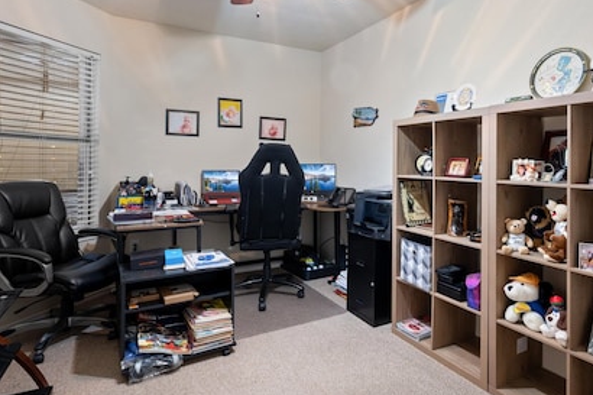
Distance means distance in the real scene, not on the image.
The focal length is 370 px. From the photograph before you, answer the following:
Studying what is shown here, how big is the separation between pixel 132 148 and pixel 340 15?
2.28 metres

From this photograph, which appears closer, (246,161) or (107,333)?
(107,333)

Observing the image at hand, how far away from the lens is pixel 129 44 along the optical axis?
356cm

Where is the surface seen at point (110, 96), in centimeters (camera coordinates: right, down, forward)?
(-162, -92, 352)

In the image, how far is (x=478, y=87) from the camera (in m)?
2.30

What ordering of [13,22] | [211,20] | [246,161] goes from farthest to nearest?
1. [246,161]
2. [211,20]
3. [13,22]

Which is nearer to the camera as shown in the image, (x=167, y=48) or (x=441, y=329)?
(x=441, y=329)

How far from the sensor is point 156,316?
2.58 meters

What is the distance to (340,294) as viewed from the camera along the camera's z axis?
339 cm

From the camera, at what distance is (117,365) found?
245cm

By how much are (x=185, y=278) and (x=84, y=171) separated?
155cm

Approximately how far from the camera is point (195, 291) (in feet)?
8.07

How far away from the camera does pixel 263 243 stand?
3.12 m

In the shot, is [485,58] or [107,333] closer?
[485,58]

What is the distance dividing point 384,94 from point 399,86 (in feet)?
0.77

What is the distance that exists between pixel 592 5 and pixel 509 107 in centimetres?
69

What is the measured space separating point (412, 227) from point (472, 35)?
1.37 metres

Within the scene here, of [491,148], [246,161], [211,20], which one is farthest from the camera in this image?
[246,161]

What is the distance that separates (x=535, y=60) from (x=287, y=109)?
2803mm

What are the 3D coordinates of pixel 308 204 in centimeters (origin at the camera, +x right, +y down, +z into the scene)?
(15, 6, 374)

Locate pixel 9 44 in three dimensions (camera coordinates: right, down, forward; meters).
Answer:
(-2.02, -1.11, 2.88)

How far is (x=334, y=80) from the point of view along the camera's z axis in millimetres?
4080

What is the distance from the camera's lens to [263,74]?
13.6 ft
